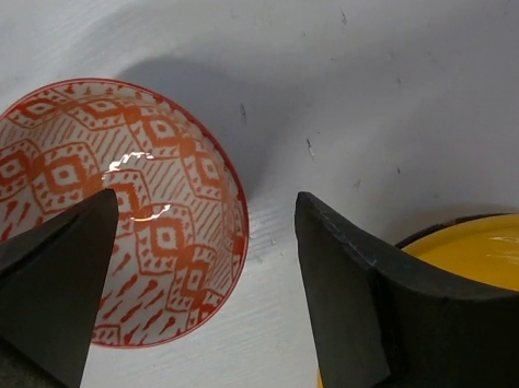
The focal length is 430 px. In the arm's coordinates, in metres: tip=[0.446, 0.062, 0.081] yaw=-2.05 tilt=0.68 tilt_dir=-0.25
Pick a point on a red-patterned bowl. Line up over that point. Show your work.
Red-patterned bowl: at (150, 177)
Spot straight below the gripper: (222, 171)
Gap right in the image ≈ -0.040 m
Gap up in the image ≈ -0.010 m
Image right, in the arm's axes = (cos(yaw), sin(yaw)) = (cos(-2.05), sin(-2.05)) = (-0.461, -0.887)
Image up, in the arm's axes = (-sin(yaw), cos(yaw)) = (0.887, -0.461)
Move = gap right · image right + gap up · image up = -0.040 · (-0.461, -0.887) + (-0.010) · (0.887, -0.461) = (0.010, 0.040) m
Goal = tip + move = (0.446, 0.062) + (0.010, 0.040) = (0.456, 0.102) m
Distance to move = √(0.010² + 0.040²) = 0.041 m
Lined up already (within 0.02 m)? 0.041 ≥ 0.02, so no
